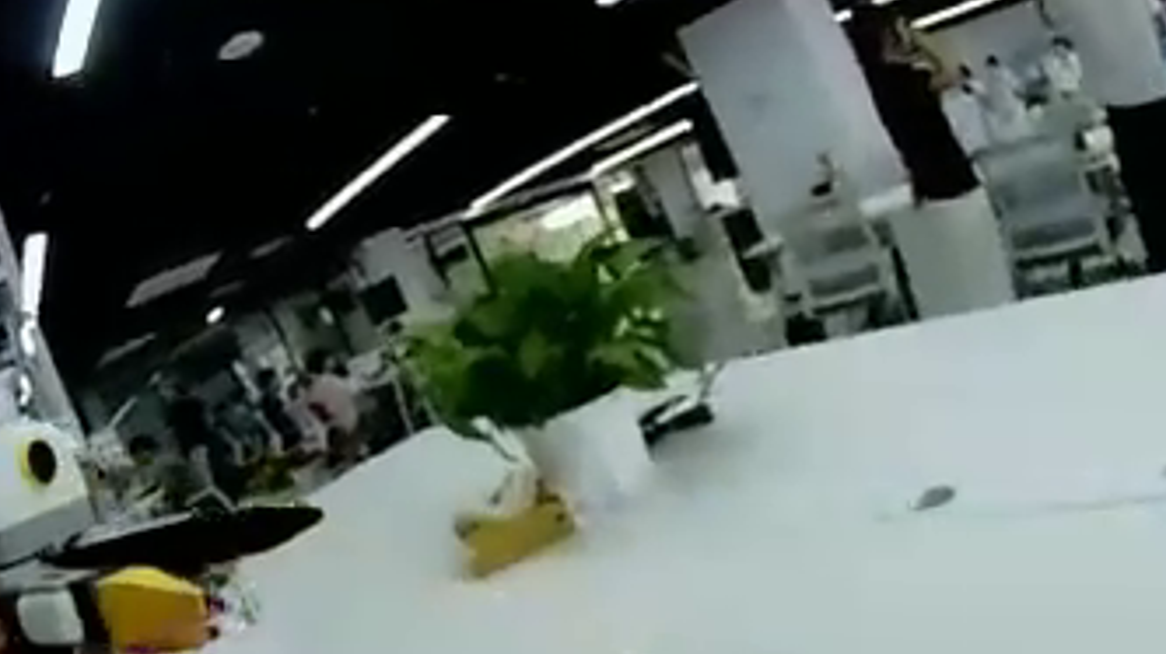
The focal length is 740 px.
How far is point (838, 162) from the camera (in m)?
4.781
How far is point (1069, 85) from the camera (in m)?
4.035
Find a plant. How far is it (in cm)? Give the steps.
Position in the image: (554, 337)
Edges: (416, 376), (678, 288)
Size in the image = sqrt((678 - 416)^2 + (376 - 288)^2) = 276 px
Actual size: about 34.3 cm
Distance = focal length * actual size / size in the image = 740 * 34.3 / 276 = 92.0 cm
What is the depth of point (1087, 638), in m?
0.322
